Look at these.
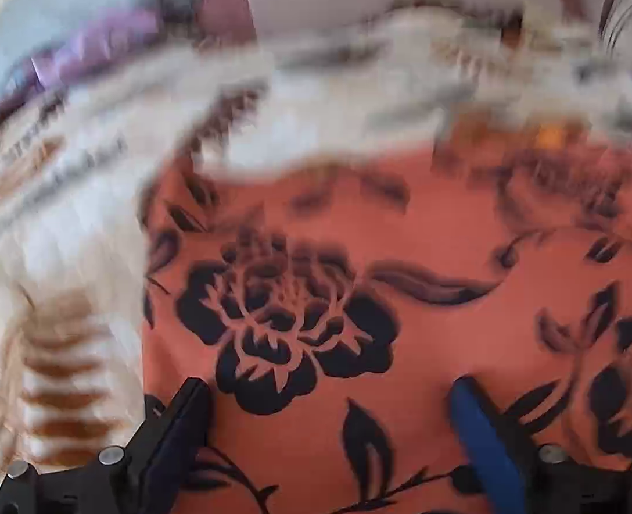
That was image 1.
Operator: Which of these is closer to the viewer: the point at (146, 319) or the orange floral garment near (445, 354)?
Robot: the orange floral garment near (445, 354)
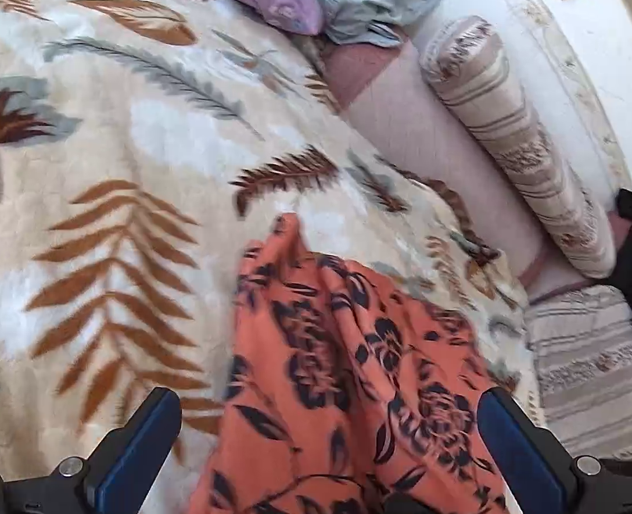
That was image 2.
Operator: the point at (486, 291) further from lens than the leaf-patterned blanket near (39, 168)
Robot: yep
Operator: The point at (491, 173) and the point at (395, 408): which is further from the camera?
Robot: the point at (491, 173)
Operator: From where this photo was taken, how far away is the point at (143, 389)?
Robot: ~141 mm
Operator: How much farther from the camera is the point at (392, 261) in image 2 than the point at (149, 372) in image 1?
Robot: 321 mm
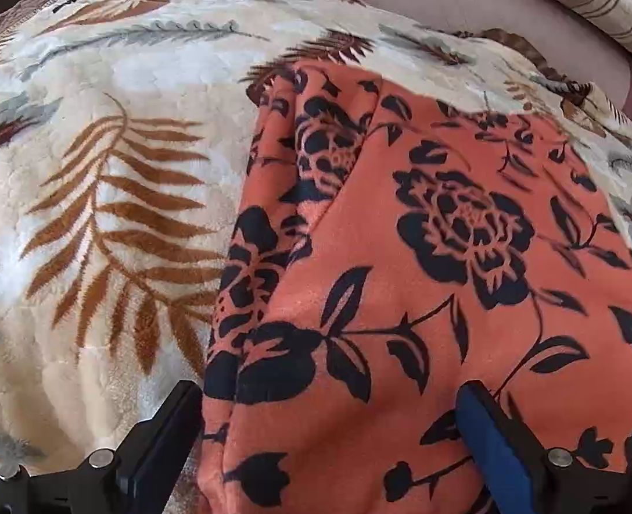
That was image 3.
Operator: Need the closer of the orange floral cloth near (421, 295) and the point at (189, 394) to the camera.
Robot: the point at (189, 394)
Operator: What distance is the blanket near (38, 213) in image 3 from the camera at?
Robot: ~135 mm
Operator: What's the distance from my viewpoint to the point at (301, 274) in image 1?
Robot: ~137 mm
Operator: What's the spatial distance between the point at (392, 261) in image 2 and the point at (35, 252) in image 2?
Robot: ~377 mm
